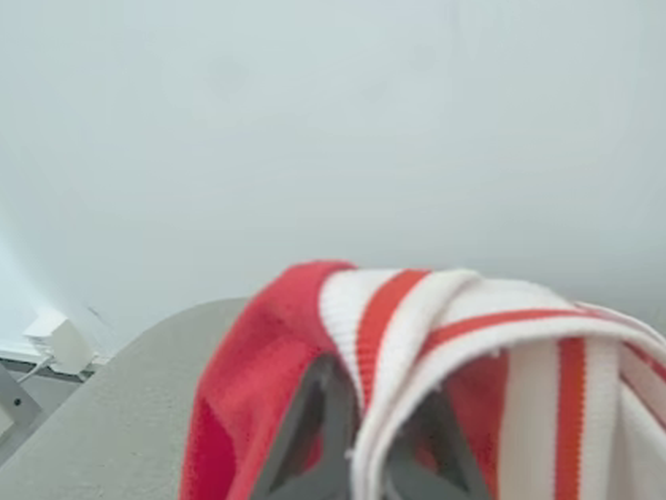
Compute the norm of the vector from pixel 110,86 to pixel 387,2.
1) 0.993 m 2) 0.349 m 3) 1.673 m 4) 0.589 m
2

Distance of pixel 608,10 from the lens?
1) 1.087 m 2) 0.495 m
2

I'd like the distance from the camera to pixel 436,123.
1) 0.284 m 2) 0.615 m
2

